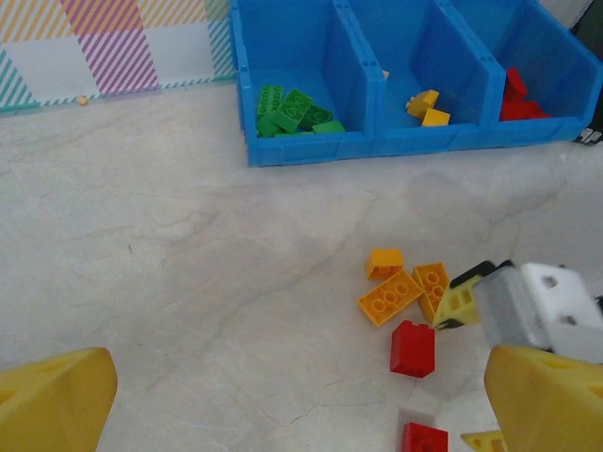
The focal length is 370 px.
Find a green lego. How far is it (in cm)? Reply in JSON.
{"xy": [330, 127], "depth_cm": 47.8}
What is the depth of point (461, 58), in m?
0.488
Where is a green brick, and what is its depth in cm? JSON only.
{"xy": [296, 104], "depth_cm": 47.7}
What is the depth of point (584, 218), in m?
0.468
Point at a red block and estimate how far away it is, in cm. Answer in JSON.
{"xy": [413, 341], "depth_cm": 33.6}
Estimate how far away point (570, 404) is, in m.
0.066
